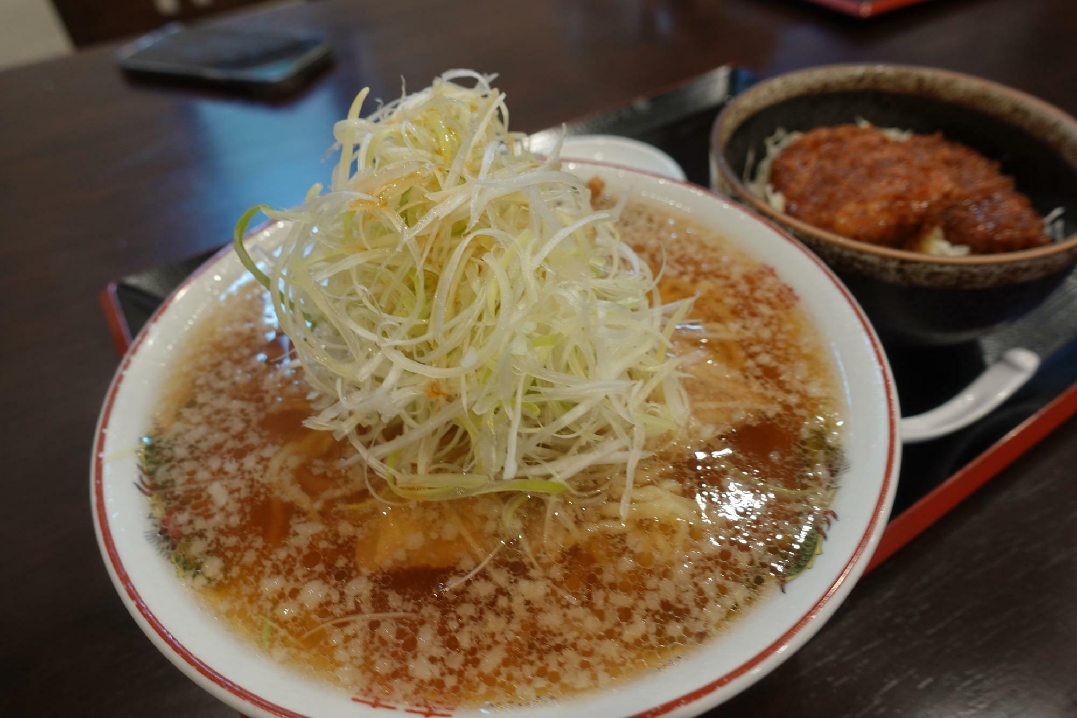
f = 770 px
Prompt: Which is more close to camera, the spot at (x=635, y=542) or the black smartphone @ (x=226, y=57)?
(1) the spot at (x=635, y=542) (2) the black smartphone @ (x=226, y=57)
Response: 1

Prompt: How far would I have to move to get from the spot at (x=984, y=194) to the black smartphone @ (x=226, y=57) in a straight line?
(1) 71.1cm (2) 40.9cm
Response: 2

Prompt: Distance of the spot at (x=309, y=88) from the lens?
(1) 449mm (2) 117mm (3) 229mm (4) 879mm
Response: 1

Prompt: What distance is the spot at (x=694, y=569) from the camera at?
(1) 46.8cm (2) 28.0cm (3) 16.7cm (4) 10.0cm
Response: 3

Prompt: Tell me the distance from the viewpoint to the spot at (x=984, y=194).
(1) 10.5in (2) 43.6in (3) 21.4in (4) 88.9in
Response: 1

